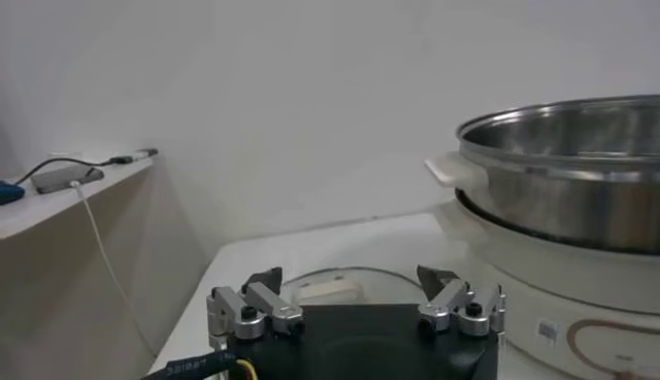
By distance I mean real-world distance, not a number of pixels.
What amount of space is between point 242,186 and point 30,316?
0.634 m

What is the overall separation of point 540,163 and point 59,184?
0.605 m

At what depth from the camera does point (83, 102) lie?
65.3 cm

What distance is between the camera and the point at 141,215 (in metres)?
0.732

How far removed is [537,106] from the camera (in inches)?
18.48

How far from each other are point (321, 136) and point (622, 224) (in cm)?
51.0

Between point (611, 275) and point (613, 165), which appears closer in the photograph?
point (613, 165)

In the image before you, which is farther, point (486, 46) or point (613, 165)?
point (486, 46)

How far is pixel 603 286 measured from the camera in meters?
0.270

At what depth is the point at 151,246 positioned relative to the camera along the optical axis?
2.479ft

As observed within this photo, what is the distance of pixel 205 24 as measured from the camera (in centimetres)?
60.9

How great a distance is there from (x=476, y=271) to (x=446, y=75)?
0.410m

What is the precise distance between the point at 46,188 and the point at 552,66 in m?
0.873

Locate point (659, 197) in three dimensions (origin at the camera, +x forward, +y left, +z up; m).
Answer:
(0.230, -0.225, -0.001)

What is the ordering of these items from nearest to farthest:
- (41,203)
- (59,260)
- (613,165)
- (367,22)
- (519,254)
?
(613,165) → (519,254) → (41,203) → (367,22) → (59,260)

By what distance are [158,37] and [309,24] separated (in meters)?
0.278

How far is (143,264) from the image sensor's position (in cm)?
77.1

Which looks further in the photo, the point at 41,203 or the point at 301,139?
the point at 301,139

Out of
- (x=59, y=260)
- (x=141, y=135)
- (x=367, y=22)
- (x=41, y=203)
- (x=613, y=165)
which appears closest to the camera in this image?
(x=613, y=165)

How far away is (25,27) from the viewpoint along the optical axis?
0.607m

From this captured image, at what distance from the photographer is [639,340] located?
267mm

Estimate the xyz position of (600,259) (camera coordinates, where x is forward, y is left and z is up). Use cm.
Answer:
(26.1, -21.0, -4.9)

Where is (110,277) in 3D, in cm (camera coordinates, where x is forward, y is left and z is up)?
(78.3, 50.9, -18.9)
